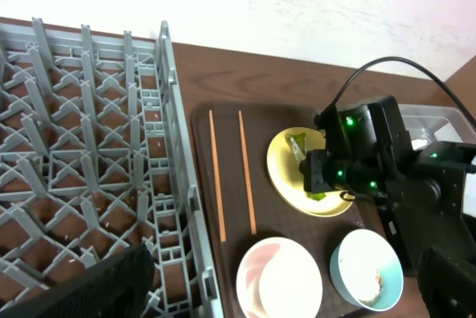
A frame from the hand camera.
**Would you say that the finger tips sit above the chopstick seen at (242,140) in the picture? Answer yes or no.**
No.

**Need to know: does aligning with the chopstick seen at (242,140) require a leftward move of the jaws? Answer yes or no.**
Yes.

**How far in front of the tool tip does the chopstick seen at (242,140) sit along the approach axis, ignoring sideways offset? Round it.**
About 41 centimeters.

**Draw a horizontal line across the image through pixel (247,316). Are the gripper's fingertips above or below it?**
Above.

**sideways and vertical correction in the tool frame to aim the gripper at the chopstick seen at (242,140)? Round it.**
Left by 7 centimeters; down by 12 centimeters.

